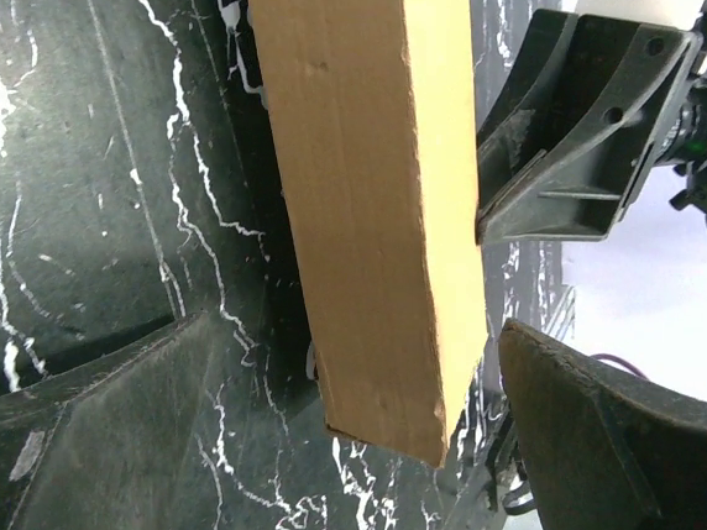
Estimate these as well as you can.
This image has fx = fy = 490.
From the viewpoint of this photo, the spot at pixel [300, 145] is 15.1 cm away.
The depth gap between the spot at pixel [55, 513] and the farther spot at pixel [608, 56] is 15.6 cm.
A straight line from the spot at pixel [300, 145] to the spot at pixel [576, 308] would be 70.6 cm long.
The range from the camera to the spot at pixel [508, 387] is 13.7 cm.
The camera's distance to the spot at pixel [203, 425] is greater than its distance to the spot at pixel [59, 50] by 4.4 cm.
